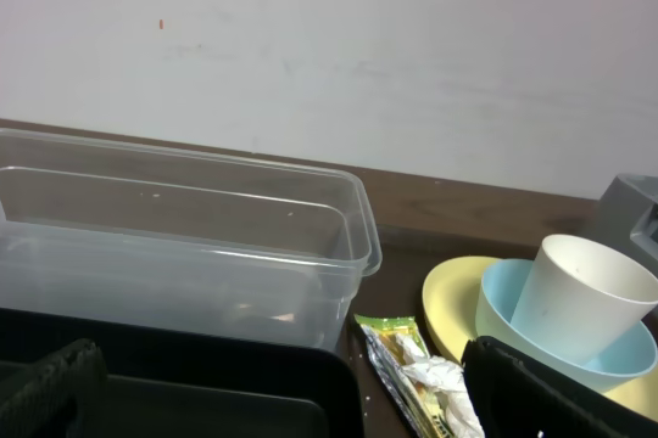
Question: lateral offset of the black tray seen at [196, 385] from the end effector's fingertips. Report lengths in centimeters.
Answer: 5.6 cm to the left

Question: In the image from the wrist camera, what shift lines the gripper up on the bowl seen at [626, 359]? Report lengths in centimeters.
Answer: 24.2 cm to the right / 13.6 cm down

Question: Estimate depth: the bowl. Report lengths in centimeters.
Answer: 27.4 cm

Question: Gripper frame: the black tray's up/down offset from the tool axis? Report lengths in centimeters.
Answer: 14.2 cm down

